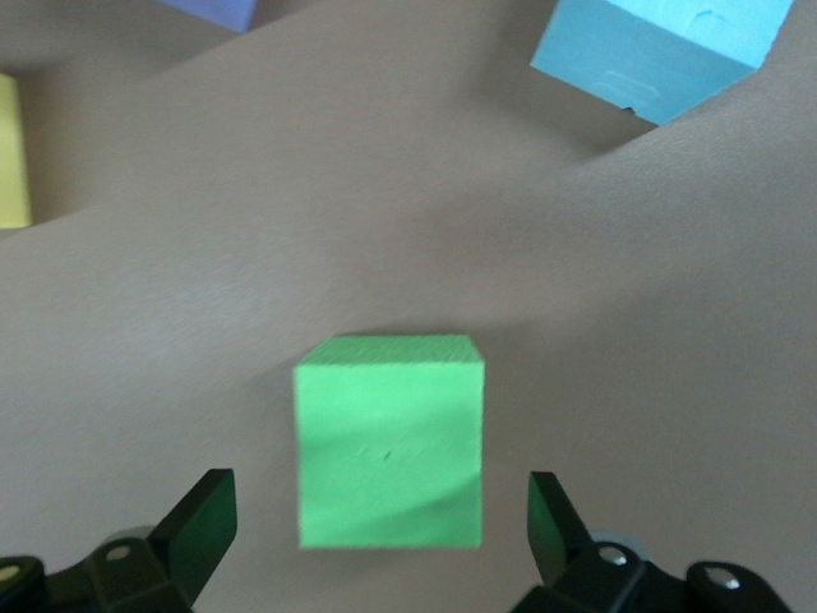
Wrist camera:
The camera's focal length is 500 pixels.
Looking at this photo, what's the depth of the green block?
(1) 12 inches
(2) 6 inches
(2)
